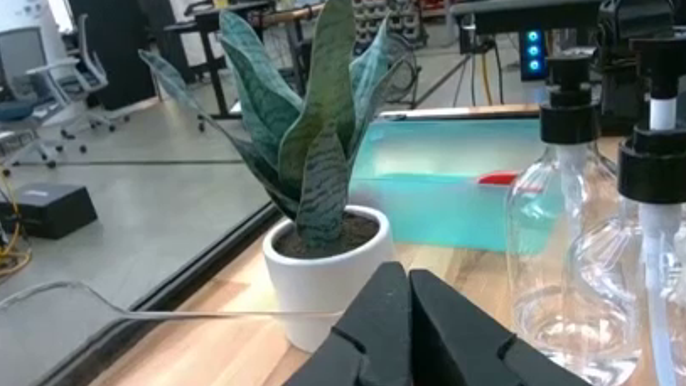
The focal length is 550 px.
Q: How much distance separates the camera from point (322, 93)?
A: 35.0 cm
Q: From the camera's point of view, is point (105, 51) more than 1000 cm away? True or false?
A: false
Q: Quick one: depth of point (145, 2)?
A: 448.6 cm
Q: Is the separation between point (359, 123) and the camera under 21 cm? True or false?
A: false
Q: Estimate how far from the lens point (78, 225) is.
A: 312.4 cm
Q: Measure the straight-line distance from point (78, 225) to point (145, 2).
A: 220.3 cm
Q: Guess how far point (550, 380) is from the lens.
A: 6.2 cm
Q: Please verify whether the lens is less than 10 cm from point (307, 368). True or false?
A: true
